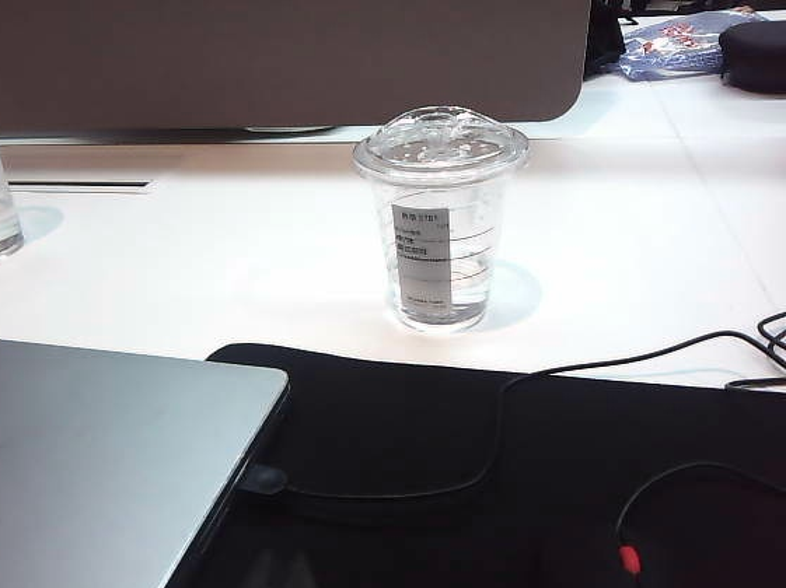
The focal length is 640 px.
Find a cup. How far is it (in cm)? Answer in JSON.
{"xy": [439, 167], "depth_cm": 32.5}
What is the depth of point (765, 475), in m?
0.268
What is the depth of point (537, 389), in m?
0.326
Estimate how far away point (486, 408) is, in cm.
31.7
